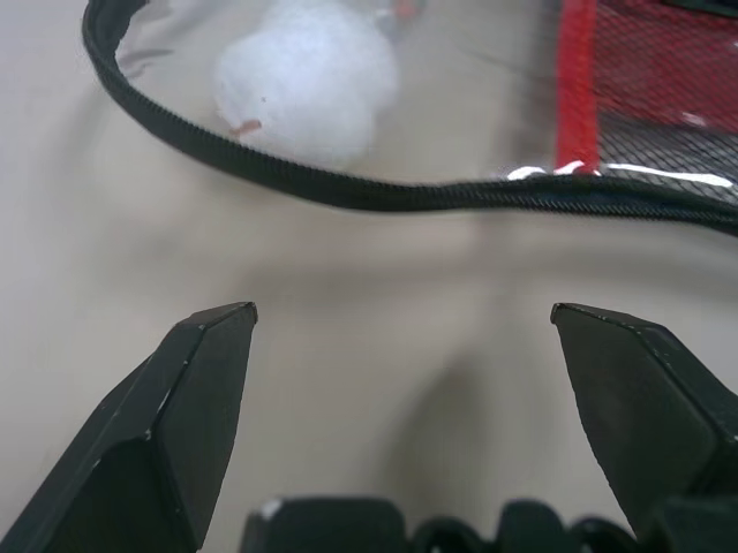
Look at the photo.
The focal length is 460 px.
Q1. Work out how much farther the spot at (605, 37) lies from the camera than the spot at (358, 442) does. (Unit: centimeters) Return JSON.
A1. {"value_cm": 4.8}

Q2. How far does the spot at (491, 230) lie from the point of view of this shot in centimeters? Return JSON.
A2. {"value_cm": 14.6}

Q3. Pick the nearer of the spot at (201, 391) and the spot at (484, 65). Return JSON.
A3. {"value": "spot at (201, 391)"}

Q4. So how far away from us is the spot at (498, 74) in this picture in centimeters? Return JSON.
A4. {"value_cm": 18.2}

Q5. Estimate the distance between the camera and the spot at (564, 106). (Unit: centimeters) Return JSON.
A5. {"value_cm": 14.2}

